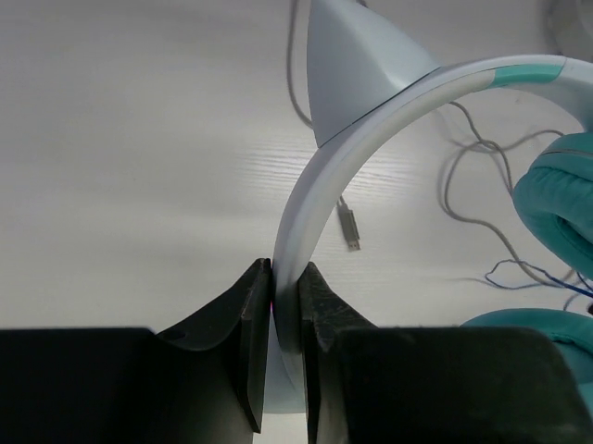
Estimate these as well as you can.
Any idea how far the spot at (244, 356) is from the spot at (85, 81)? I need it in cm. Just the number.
38.2

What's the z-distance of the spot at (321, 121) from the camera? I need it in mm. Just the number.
124

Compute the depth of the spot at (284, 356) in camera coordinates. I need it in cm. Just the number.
12.6

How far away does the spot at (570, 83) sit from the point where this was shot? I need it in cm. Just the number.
11.4

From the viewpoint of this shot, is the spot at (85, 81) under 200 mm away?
no

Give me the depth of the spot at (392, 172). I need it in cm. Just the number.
44.3

